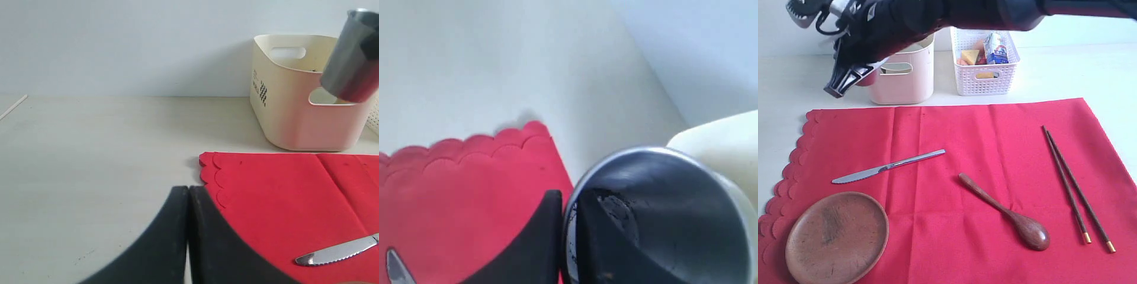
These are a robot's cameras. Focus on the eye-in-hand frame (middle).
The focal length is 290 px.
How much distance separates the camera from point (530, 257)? The depth is 0.071 metres.
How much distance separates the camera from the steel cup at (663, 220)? The depth is 0.145 metres.
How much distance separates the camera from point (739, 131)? The depth is 0.348 metres.
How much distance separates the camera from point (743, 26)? The depth is 0.374 metres.
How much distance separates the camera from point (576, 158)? The depth is 0.378 metres.
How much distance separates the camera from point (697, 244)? The depth is 0.130 metres.
